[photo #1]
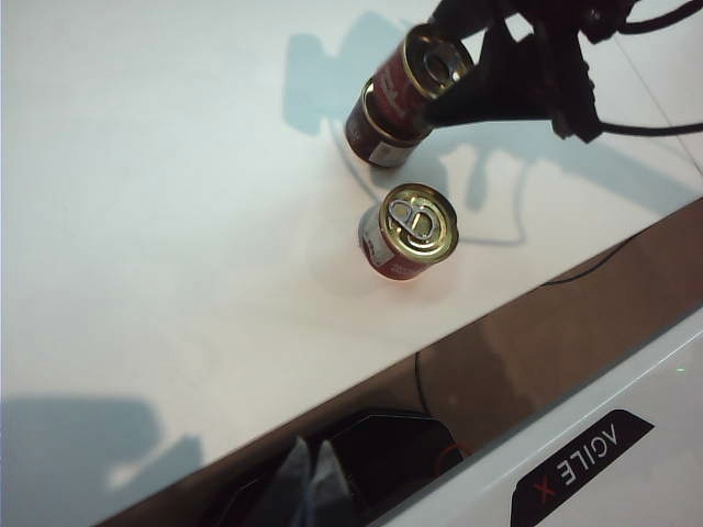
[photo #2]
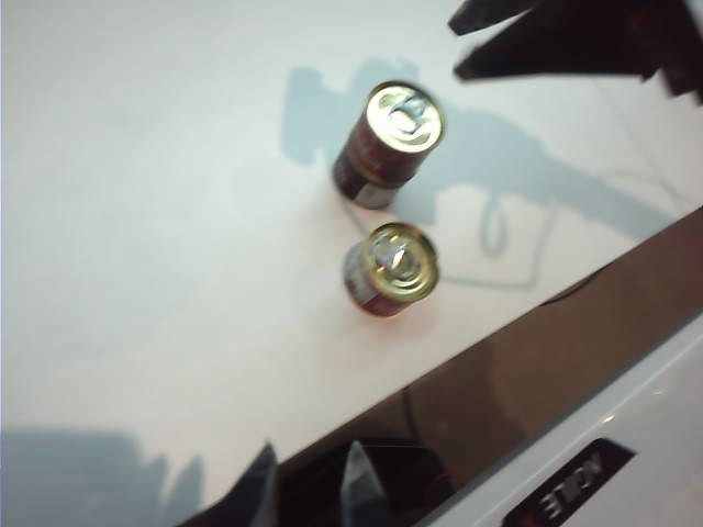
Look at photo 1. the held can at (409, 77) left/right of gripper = Right.
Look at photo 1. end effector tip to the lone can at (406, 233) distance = 216 mm.
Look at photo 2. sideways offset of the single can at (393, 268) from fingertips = Right 28 mm.
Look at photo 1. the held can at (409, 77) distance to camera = 282 mm.
